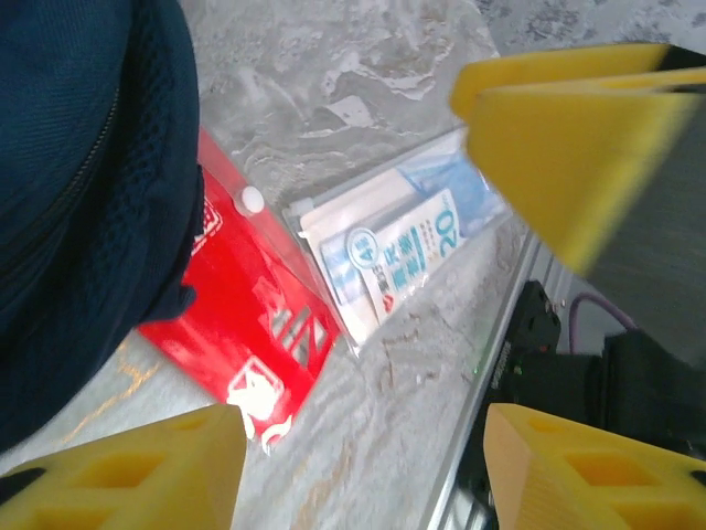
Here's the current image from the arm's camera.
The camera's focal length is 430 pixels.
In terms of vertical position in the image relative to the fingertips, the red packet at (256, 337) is further up.
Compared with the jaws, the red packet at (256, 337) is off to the left.
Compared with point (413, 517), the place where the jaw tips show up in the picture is higher.
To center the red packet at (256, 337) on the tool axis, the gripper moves 47 mm left and 39 mm down.
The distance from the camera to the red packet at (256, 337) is 191 mm.
